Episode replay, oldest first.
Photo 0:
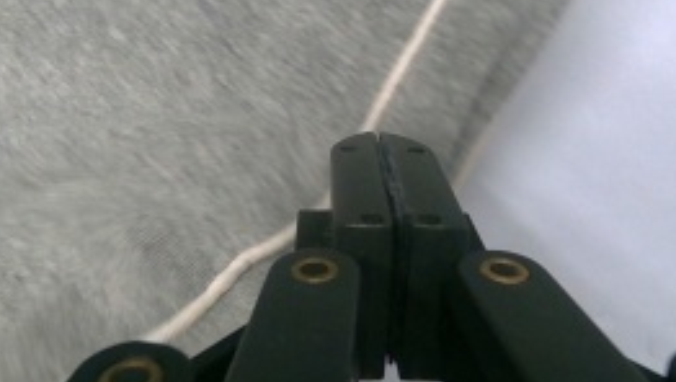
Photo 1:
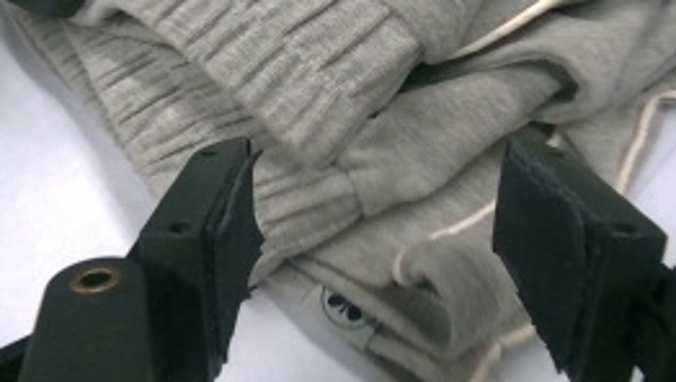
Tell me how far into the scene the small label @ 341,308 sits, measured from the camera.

roughly 13.4 cm

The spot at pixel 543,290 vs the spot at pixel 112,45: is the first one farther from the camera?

no

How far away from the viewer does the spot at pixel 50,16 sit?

roughly 16.1 cm

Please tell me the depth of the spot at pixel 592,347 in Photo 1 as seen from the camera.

roughly 7.7 cm

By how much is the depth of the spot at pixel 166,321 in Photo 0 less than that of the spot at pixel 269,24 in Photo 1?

3.0 cm

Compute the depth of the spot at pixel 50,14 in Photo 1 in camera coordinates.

roughly 16.1 cm

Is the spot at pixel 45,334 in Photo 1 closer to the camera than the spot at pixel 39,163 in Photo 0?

yes

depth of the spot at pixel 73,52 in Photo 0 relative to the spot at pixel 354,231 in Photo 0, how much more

roughly 4.3 cm

